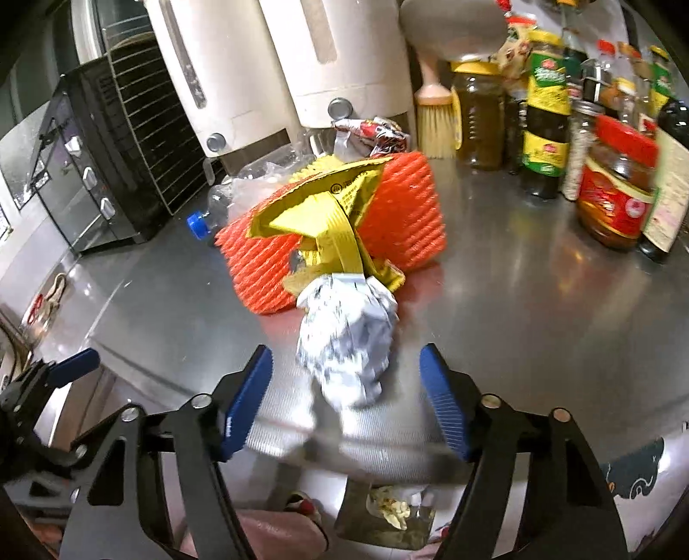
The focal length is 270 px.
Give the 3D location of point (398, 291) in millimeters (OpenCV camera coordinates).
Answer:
(38, 6, 179)

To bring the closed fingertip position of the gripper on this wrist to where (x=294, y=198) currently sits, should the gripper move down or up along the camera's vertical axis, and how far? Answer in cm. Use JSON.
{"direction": "up", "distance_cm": 7.7}

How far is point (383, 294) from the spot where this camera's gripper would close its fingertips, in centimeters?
3.7

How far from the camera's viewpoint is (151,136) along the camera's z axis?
11.62 inches

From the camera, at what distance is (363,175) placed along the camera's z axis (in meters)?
0.123

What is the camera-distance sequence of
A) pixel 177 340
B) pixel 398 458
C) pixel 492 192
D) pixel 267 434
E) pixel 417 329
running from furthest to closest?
pixel 492 192 > pixel 177 340 > pixel 417 329 > pixel 267 434 > pixel 398 458

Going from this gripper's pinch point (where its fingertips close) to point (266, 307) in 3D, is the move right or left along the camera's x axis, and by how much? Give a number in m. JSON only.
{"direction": "left", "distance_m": 0.055}

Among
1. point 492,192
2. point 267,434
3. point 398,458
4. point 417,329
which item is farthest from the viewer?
point 492,192

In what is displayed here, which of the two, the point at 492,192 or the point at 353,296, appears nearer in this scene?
the point at 353,296

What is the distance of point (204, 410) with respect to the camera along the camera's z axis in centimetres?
6.7

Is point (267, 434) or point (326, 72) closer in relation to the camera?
point (267, 434)

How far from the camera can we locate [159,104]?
28.3 cm

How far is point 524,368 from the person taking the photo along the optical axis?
12.0 centimetres

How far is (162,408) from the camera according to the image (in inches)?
5.80

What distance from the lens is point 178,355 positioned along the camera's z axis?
0.178 meters

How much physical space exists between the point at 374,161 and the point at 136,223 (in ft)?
1.318

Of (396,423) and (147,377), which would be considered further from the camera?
(147,377)

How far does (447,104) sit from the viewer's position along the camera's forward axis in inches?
10.06

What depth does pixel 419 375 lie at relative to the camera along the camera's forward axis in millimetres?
135

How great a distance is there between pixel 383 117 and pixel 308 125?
9.2 centimetres

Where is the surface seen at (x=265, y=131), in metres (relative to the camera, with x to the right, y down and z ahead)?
(-0.104, -0.203, 0.302)

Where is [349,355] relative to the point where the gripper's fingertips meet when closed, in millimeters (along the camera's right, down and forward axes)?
(2, -6, -18)

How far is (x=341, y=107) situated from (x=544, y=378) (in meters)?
0.294

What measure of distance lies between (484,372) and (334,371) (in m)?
0.084

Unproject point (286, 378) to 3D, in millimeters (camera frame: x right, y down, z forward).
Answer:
(-35, 58, 151)

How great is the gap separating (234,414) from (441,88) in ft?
1.206

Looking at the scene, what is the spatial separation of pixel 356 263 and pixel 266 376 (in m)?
0.064
